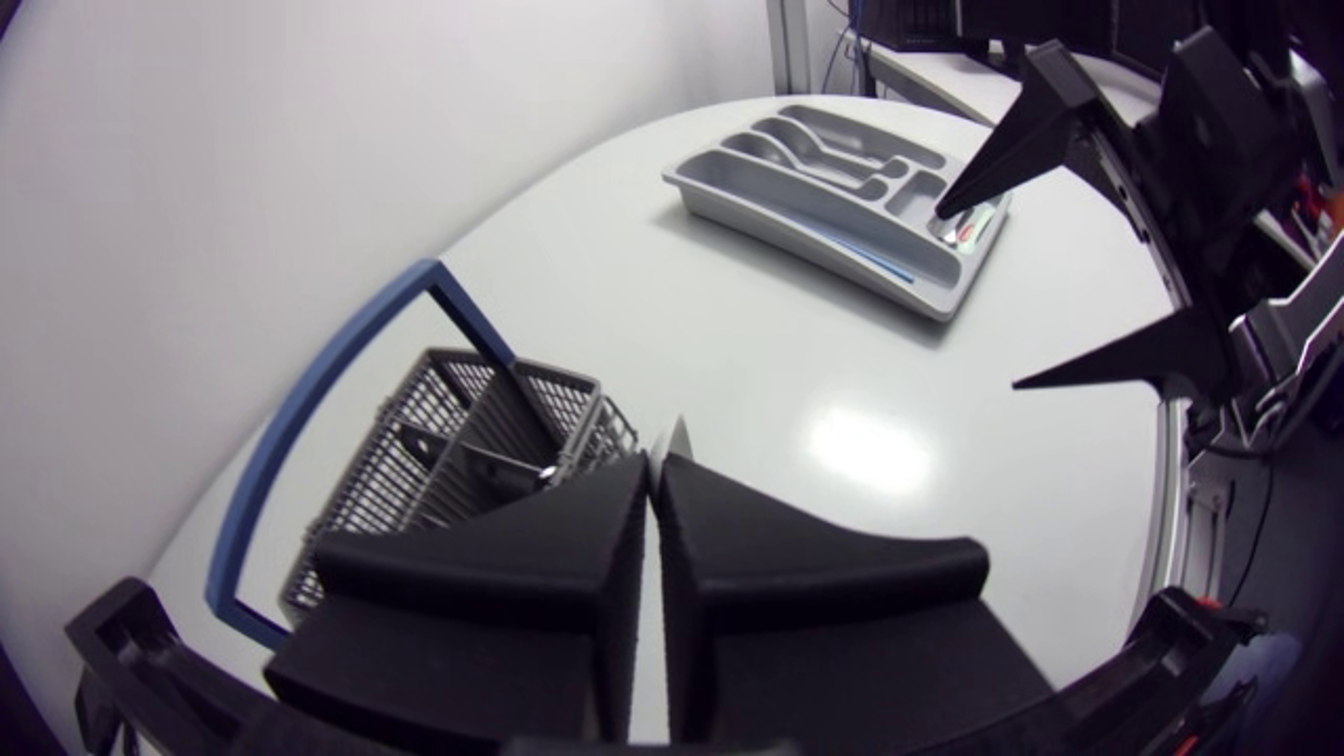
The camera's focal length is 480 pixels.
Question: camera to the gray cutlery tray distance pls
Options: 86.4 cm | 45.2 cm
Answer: 45.2 cm

